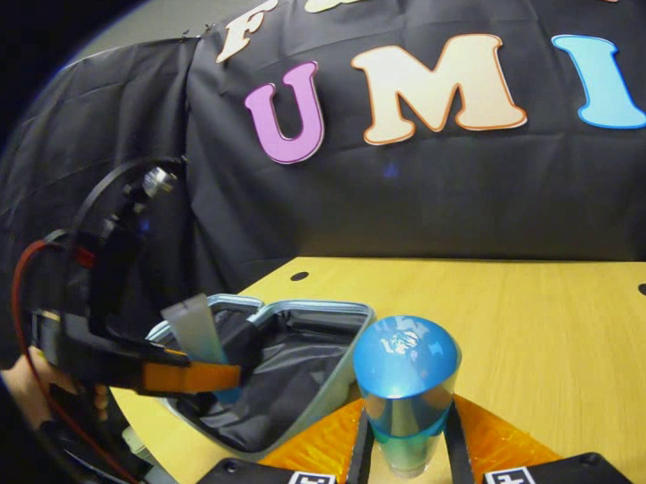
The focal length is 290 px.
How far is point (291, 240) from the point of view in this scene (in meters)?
0.921

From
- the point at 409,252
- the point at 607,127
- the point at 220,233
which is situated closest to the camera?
the point at 607,127

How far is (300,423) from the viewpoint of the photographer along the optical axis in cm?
24.6

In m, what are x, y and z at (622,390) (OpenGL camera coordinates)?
(0.352, -0.206, -0.154)

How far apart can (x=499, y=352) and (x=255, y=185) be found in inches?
33.51

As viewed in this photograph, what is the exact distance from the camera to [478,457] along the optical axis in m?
0.061

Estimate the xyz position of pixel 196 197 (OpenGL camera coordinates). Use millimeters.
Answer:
(-536, 217, -1101)

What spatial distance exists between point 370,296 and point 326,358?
218 millimetres

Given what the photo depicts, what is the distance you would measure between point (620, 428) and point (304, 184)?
0.897 m

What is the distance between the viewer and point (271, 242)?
0.975 m

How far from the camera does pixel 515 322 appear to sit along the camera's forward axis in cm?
37.4

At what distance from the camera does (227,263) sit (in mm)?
1157

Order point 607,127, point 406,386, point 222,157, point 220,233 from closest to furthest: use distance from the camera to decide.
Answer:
point 406,386, point 607,127, point 222,157, point 220,233

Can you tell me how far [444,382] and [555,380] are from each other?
330mm

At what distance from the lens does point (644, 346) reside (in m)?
0.185

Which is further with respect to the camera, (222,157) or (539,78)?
(222,157)

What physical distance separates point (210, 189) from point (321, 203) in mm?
512

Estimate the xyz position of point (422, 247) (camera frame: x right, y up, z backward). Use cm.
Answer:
(25.3, -1.4, -70.2)

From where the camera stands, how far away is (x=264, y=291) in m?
0.785

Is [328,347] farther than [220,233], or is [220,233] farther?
[220,233]

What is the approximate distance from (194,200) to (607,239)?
139.0 centimetres

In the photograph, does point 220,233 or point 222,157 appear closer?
point 222,157

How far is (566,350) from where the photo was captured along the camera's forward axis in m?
0.269
